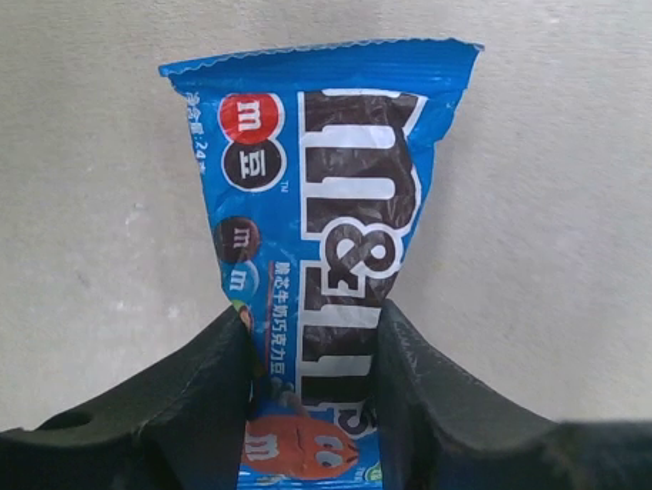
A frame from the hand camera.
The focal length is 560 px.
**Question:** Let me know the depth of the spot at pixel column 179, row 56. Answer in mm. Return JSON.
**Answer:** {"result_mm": 151}

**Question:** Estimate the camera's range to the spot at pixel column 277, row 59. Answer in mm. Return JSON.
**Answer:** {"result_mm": 115}

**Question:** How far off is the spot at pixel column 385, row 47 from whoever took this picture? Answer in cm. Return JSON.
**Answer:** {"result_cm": 11.4}

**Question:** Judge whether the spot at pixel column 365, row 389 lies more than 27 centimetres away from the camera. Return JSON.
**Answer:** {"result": false}

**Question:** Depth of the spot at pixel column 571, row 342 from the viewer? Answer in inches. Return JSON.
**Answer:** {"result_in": 7.0}

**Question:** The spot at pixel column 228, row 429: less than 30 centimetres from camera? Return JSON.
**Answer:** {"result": true}

